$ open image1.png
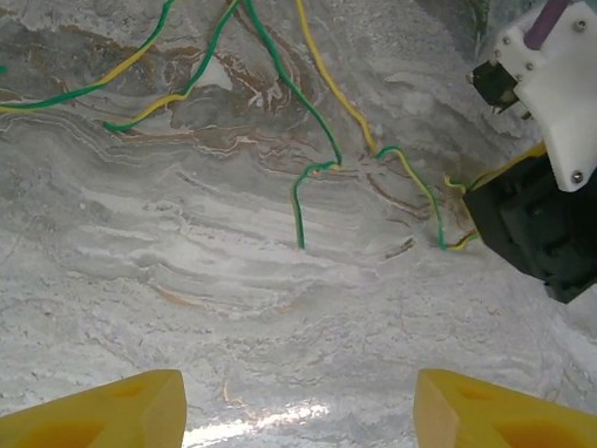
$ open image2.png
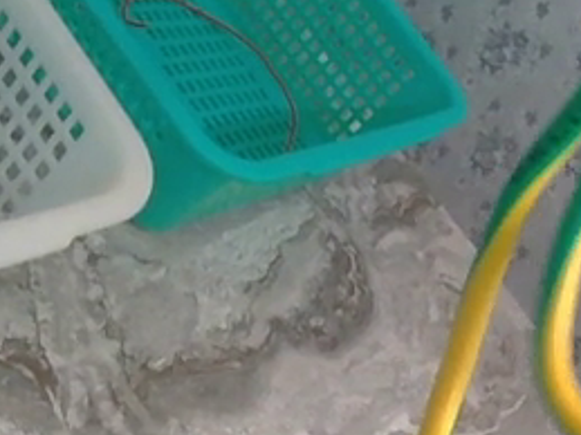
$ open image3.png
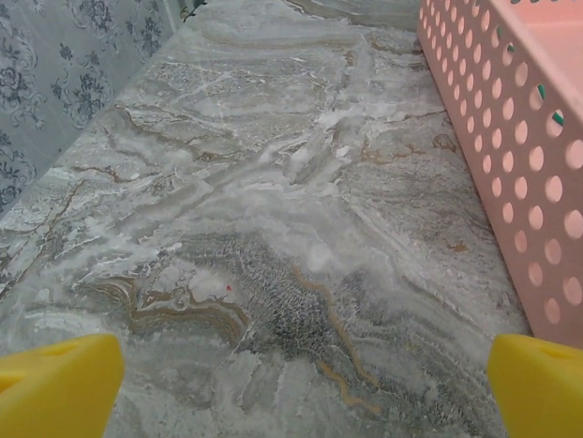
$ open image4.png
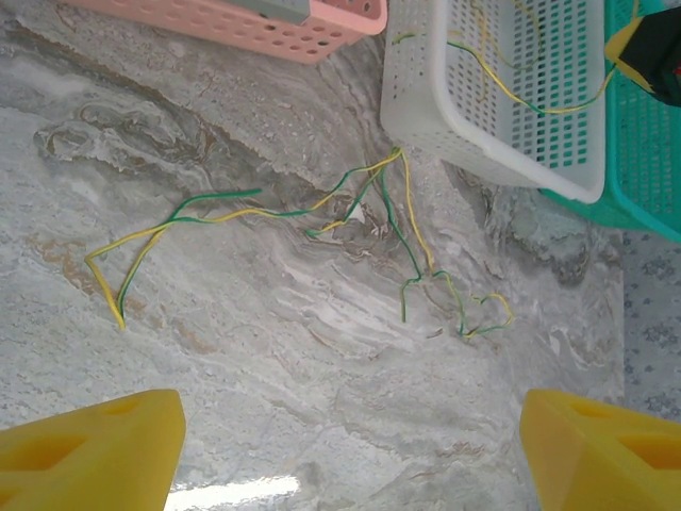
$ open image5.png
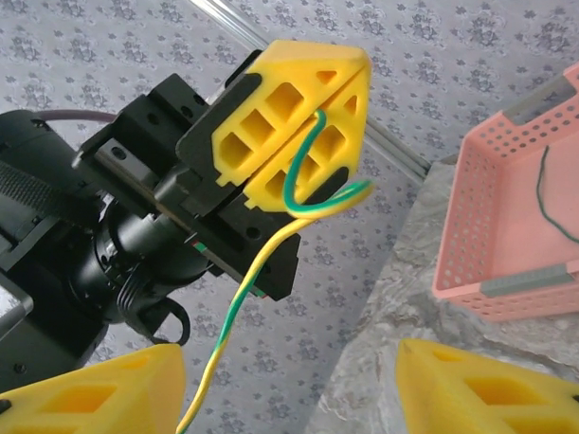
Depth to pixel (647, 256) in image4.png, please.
742 mm.
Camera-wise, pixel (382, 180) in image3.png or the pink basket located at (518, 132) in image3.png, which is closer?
The pink basket located at (518, 132) in image3.png.
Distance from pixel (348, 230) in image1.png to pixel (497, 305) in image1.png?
130 mm.
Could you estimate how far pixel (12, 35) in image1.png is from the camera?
193 mm.
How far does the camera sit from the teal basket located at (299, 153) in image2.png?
467 mm.
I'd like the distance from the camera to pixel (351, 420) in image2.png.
520 mm.
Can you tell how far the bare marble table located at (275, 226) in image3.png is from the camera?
190 mm.
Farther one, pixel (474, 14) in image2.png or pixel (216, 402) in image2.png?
Pixel (474, 14) in image2.png.
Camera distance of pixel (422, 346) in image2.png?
598 mm.
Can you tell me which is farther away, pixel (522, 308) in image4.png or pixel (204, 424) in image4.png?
Pixel (522, 308) in image4.png.
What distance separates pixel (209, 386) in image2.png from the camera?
479 mm.
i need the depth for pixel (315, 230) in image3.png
186 mm.
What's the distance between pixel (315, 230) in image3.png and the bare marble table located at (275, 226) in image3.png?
21 mm.
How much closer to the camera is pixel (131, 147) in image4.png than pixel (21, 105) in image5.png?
349 mm.
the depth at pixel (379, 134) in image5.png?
820 mm.
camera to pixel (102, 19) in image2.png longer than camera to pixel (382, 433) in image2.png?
Nope.
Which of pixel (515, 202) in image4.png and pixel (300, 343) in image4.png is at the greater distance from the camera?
Pixel (515, 202) in image4.png.
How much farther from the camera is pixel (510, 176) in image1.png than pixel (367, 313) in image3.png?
74 mm.
